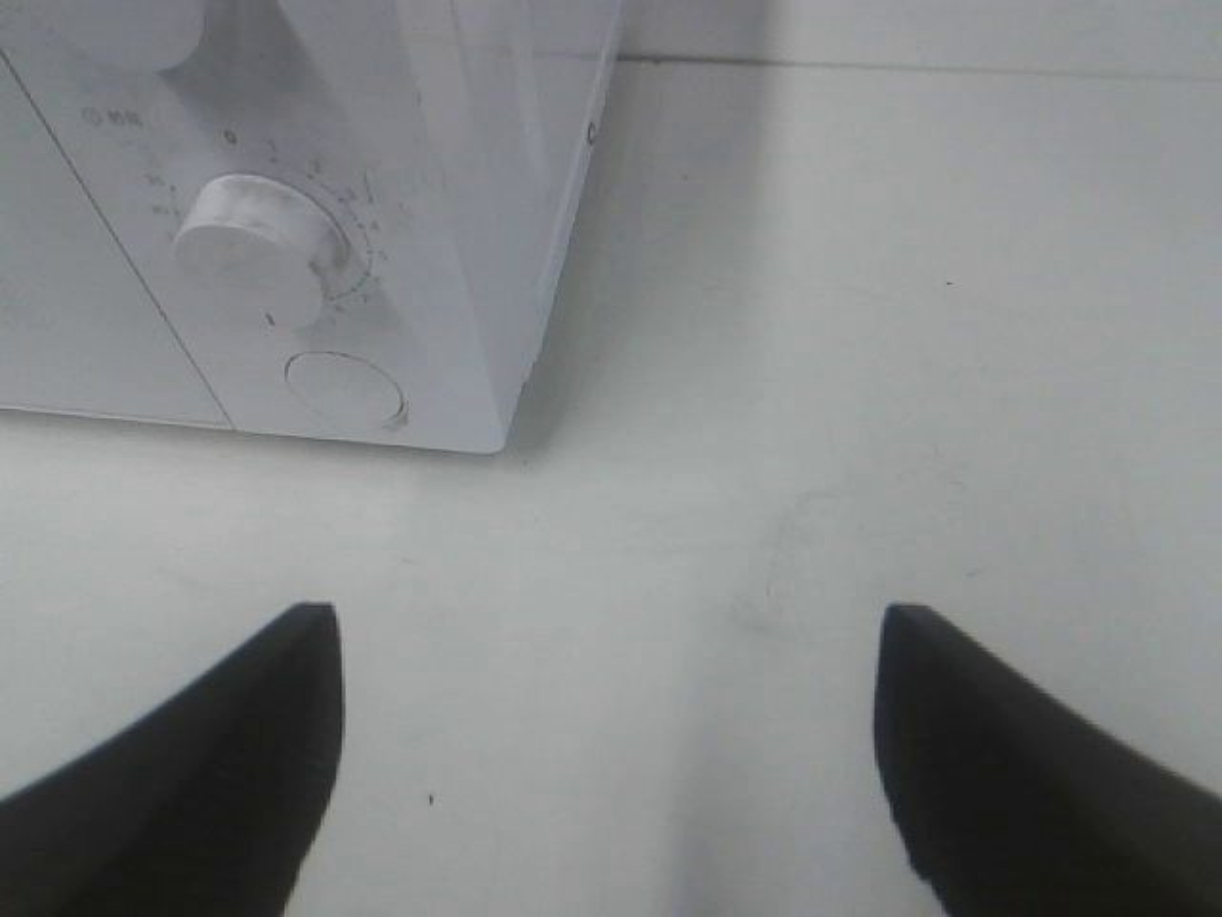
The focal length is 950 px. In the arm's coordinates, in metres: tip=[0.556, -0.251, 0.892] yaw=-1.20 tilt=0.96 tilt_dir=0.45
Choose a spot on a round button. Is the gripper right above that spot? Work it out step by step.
Round button: at (256, 243)
Going straight down, the gripper lands at: (661, 874)
Offset right in the picture ≈ -0.085 m
Offset up in the picture ≈ 0.117 m
Picture right, in the arm's axes = (cos(yaw), sin(yaw)) = (cos(-1.20), sin(-1.20)) = (0.362, -0.932)
Picture up, in the arm's axes = (-sin(yaw), cos(yaw)) = (0.932, 0.362)
Move = offset right * picture right + offset up * picture up = -0.085 * (0.362, -0.932) + 0.117 * (0.932, 0.362) = (0.078, 0.122) m
Target = tip + move = (0.556, -0.251) + (0.078, 0.122) = (0.634, -0.129) m
Distance to move = sqrt(0.078^2 + 0.122^2) = 0.145 m
Lined up (within 0.02 m)? 0.145 >= 0.02, so no
